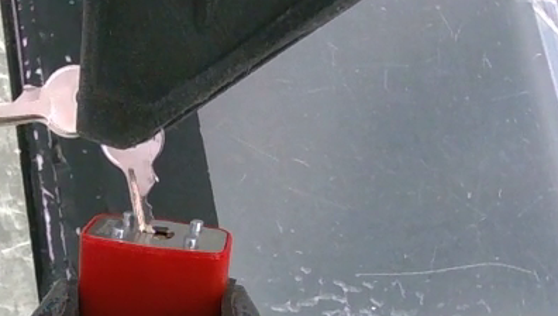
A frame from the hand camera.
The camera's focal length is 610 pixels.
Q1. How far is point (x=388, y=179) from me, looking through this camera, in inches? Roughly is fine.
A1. The depth of point (x=388, y=179) is 20 in.

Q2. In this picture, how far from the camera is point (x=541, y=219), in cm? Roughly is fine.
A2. Point (x=541, y=219) sits 58 cm from the camera.

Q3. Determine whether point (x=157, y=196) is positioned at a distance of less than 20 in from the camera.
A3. Yes

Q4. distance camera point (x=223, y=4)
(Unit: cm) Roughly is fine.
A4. Measured from the camera, point (x=223, y=4) is 11 cm away.

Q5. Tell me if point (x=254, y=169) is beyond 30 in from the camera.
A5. No

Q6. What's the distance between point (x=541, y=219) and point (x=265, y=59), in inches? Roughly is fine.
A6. The estimated distance from point (x=265, y=59) to point (x=541, y=219) is 21 in.

